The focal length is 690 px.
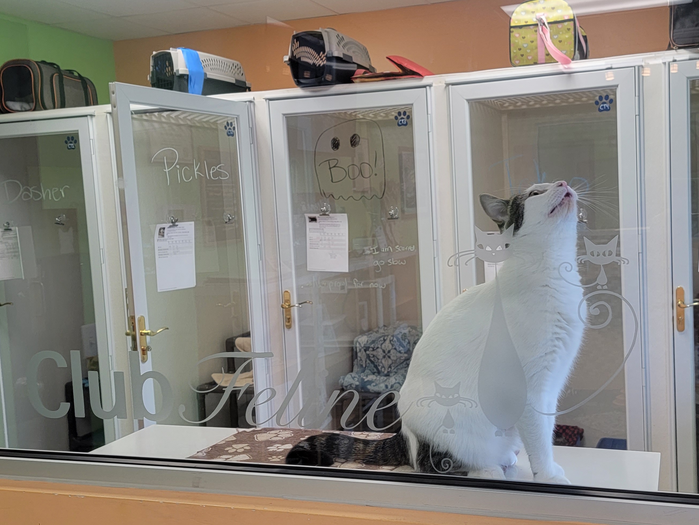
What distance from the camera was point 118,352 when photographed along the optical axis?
1.88 metres

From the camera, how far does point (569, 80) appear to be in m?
1.38

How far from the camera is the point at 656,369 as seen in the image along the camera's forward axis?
4.35 ft

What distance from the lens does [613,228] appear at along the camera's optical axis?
4.21 feet

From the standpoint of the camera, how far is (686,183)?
1.23 m

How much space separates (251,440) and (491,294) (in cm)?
62

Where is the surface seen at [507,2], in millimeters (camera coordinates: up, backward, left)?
(515, -1349, -314)

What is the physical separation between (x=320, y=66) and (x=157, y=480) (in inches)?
38.5

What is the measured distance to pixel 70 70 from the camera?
1809 mm

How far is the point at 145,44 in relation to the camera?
66.9 inches

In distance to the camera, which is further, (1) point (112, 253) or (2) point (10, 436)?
(1) point (112, 253)

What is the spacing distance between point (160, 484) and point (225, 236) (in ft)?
2.26

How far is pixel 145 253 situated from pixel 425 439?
107cm

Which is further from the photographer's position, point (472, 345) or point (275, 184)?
point (275, 184)

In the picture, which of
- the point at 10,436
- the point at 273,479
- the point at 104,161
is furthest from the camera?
the point at 104,161

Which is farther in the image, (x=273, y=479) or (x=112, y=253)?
(x=112, y=253)

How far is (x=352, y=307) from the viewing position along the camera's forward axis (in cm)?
179

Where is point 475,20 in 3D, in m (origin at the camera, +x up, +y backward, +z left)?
(0.49, -1.39, -0.26)

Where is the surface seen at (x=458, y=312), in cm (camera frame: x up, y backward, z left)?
(-10, -142, -23)

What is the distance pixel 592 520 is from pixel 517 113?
0.79 metres

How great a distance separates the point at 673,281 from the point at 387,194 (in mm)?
693

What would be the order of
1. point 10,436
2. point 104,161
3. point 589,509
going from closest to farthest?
point 589,509, point 10,436, point 104,161

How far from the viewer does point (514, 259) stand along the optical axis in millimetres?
1331
